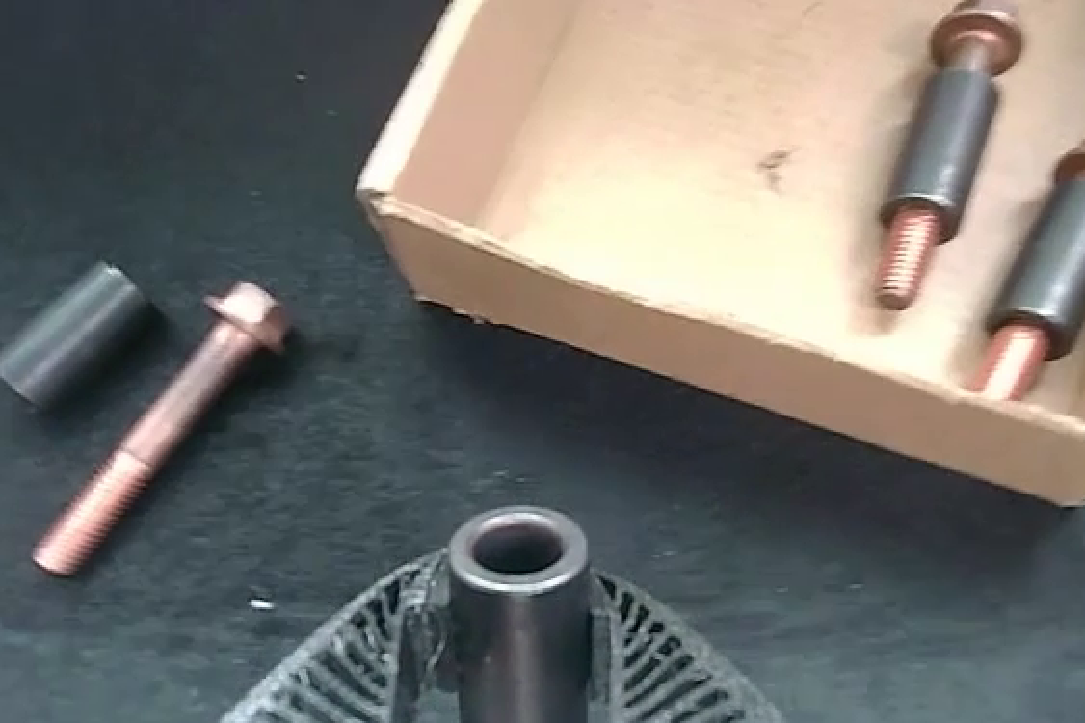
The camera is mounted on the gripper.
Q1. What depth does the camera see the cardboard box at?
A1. Depth: 16 centimeters.

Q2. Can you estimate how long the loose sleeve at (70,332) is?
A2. I'd guess 3 centimeters.

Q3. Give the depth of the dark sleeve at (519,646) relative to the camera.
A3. Roughly 11 centimeters from the viewpoint.

